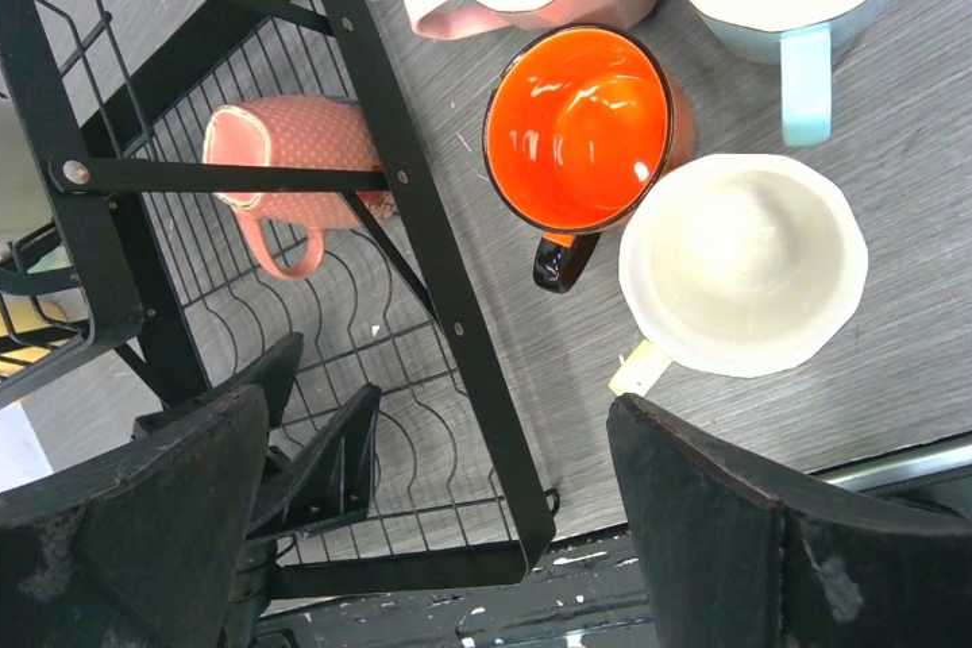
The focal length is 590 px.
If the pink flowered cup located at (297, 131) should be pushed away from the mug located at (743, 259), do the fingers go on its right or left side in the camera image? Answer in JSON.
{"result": "right"}
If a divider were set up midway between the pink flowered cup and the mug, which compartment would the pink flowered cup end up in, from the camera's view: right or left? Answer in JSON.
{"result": "left"}
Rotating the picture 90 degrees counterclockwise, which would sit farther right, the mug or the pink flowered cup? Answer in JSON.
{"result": "the mug"}
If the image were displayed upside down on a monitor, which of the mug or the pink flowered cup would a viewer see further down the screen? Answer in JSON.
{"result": "the pink flowered cup"}
